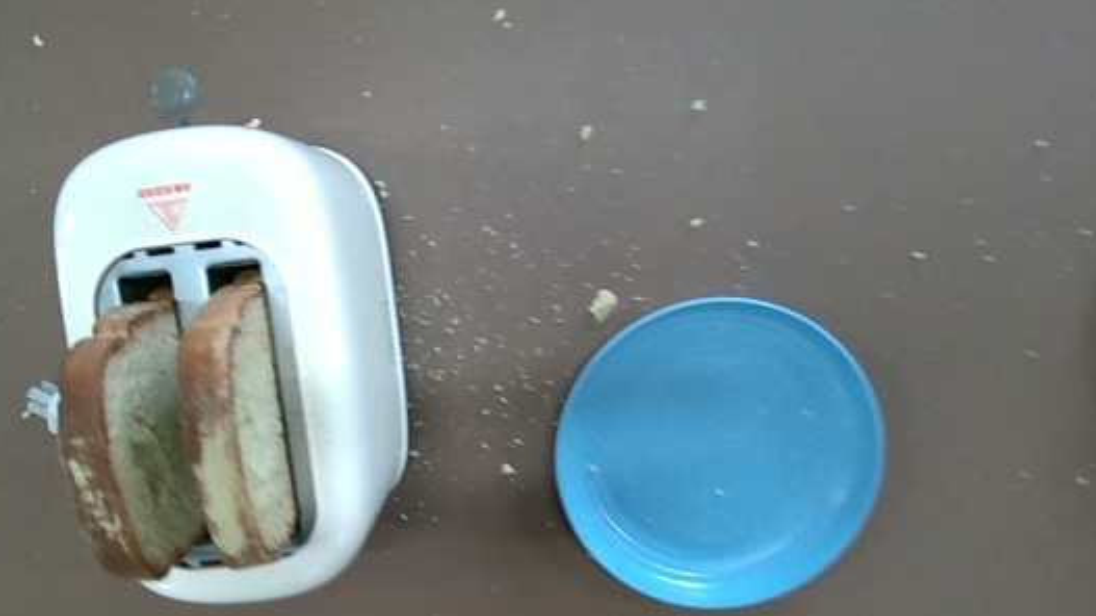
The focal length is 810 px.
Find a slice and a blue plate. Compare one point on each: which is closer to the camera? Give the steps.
Slice: at (225, 365), depth ≈ 28.7 cm
Blue plate: at (720, 438), depth ≈ 51.0 cm
Compare the depths: 28.7 < 51.0
Closer: slice
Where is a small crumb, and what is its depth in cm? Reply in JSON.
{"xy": [604, 302], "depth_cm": 50.4}
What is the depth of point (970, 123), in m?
0.473
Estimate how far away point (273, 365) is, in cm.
36.1
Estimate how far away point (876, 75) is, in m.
0.472
